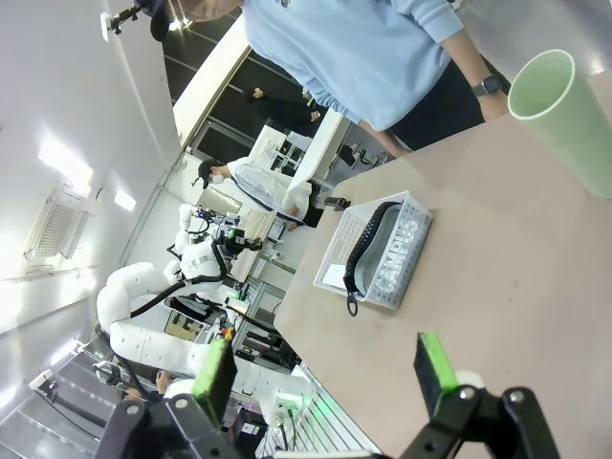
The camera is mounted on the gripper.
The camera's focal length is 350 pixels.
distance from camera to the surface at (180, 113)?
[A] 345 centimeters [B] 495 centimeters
B
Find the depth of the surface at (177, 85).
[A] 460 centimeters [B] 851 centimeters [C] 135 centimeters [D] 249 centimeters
A
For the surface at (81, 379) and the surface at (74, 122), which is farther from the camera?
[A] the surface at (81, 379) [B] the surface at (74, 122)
A
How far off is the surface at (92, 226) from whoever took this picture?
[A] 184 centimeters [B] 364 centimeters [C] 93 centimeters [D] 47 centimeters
B
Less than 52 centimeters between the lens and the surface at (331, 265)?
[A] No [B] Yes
A
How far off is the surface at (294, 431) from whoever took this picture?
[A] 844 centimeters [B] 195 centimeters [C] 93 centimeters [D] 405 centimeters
C
